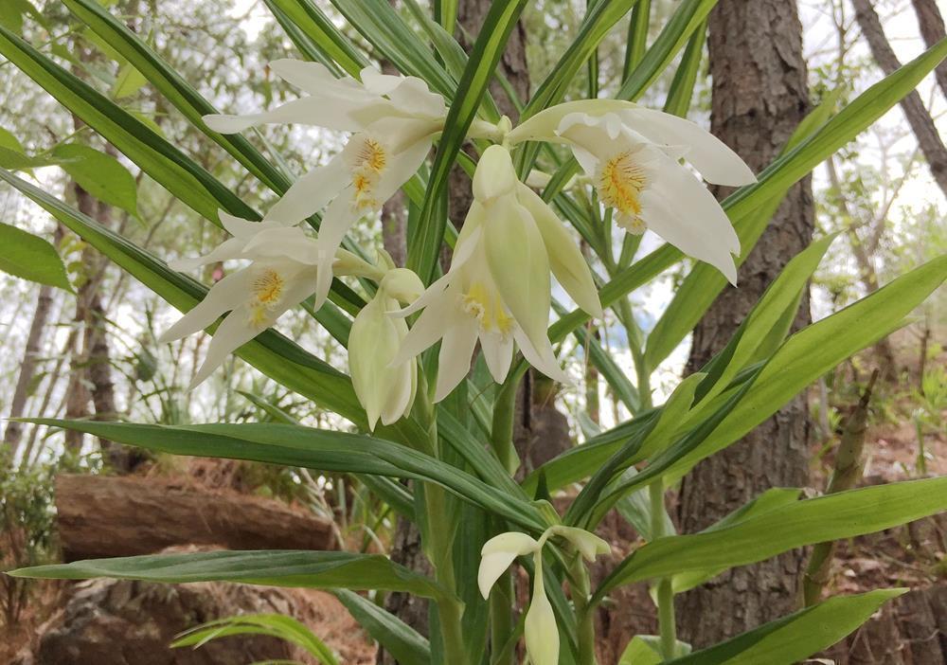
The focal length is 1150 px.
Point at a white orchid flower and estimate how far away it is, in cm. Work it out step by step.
Position in the image: (499, 282)
Endpoints: (438, 400), (531, 191)
Size in pixels = √((531 − 438)² + (400 − 191)²) = 229 px
Physical size ≈ 8.3 cm
Distance = focal length × physical size / size in pixels = 1150 × 8.3 / 229 = 41.7 cm
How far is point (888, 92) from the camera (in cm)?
48.1
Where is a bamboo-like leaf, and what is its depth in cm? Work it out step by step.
Position in the image: (310, 457)
Endpoints: (33, 419), (537, 513)
Size in pixels = √((537 − 33)² + (513 − 419)²) = 513 px
Physical size ≈ 20.4 cm
Distance = focal length × physical size / size in pixels = 1150 × 20.4 / 513 = 45.7 cm
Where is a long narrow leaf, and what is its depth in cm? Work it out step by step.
Position in the image: (253, 568)
Endpoints: (10, 572), (446, 591)
Size in pixels = √((446 − 10)² + (591 − 572)²) = 436 px
Physical size ≈ 17.6 cm
Distance = focal length × physical size / size in pixels = 1150 × 17.6 / 436 = 46.4 cm
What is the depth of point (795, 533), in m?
0.479
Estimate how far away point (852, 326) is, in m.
0.470
